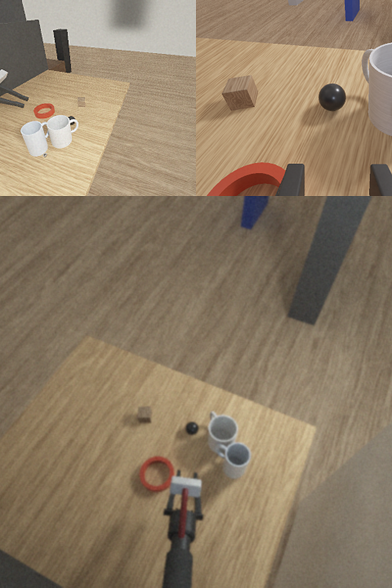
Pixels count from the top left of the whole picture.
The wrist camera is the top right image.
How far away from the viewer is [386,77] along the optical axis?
20.7 cm

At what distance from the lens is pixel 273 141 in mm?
302

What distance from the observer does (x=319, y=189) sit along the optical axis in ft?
0.777

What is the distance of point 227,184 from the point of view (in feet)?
0.797

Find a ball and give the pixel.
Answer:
[332,97]

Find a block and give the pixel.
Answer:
[240,93]

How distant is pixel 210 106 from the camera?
390 millimetres

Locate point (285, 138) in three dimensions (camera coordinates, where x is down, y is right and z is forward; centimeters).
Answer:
(5.6, -0.8, 29.9)

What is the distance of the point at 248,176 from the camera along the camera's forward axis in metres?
0.247

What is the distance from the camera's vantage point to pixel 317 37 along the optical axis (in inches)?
87.77

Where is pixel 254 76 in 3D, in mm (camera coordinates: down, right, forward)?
(-47, -78, 435)

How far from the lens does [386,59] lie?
0.867 ft
